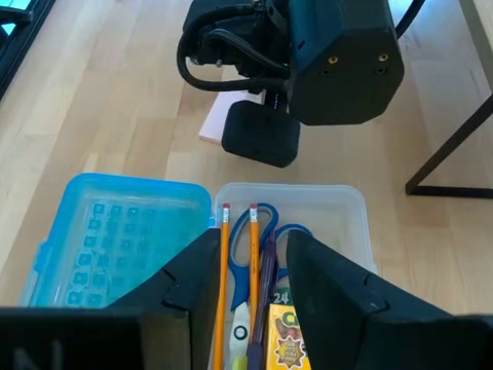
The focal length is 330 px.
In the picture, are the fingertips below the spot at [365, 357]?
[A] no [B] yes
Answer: A
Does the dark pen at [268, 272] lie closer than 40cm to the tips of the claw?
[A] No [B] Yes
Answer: B
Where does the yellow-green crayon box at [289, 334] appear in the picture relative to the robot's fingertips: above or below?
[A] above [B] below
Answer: B
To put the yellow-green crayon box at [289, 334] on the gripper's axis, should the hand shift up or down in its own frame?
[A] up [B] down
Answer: B
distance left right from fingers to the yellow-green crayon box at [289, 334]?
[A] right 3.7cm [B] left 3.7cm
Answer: A
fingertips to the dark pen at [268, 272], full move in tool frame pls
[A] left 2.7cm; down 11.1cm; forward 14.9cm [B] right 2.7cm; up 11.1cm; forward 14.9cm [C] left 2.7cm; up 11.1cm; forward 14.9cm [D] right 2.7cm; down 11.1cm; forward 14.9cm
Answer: D
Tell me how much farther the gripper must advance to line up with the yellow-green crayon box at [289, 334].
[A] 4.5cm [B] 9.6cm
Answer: B
